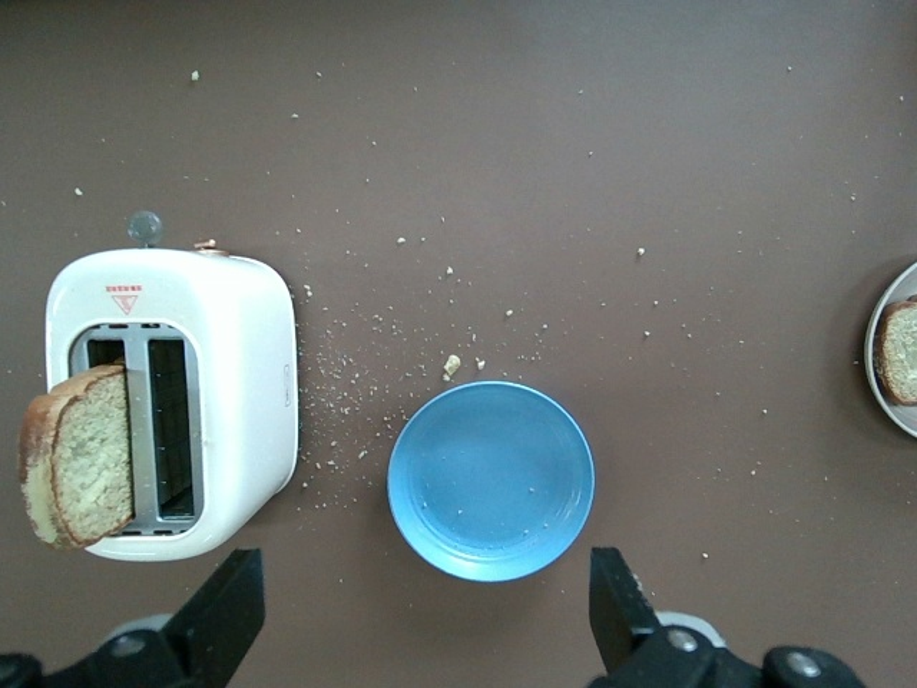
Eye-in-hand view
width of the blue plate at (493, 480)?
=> About 19.8 cm.
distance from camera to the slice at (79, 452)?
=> Around 33.9 cm.
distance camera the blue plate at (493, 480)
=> Looks like 54.8 cm.
